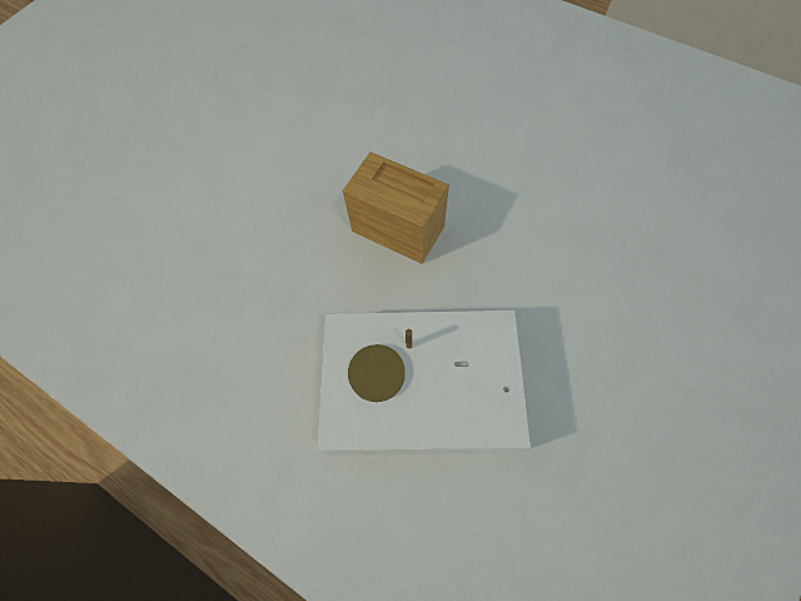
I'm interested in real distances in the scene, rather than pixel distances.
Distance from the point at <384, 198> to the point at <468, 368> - 0.158 meters
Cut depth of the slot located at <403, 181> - 0.004 meters
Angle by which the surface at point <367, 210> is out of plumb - 0°
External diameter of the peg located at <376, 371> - 0.044 meters
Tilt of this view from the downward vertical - 23°
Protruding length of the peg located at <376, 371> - 0.006 meters
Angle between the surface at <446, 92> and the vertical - 90°
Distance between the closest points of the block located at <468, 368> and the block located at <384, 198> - 0.066 meters
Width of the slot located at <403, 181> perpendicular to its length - 0.021 meters
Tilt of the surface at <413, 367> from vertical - 90°
